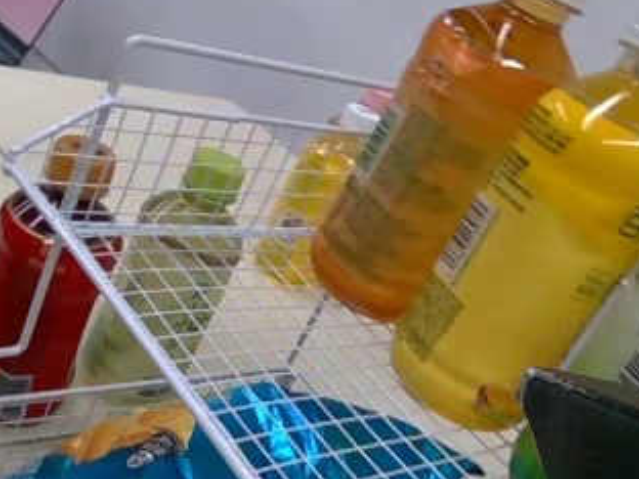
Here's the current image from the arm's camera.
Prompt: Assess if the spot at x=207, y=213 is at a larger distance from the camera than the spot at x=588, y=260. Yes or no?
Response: yes

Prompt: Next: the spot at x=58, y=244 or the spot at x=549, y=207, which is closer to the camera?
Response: the spot at x=549, y=207

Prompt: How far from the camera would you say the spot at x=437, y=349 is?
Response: approx. 11.3 in

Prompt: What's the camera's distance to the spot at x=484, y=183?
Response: approx. 11.4 in

